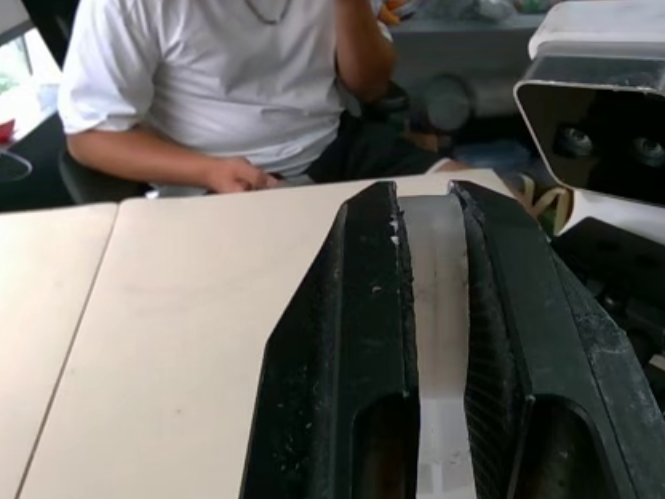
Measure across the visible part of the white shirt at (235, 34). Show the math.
Real size ≈ 39.5 cm
Opposite edges: (81, 5), (335, 54)
Size in the image = √((335 - 81)² + (54 - 5)²) = 259 px
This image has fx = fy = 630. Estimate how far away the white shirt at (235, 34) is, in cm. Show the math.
Depth = focal length × real size / size in the image = 630 × 39.5 / 259 = 96.1 cm
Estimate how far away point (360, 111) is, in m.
1.185
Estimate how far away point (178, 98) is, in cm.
95.3
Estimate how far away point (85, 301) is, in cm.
48.4
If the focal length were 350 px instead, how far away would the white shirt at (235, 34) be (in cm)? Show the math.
Depth = focal length × real size / size in the image = 350 × 39.5 / 259 = 53.4 cm
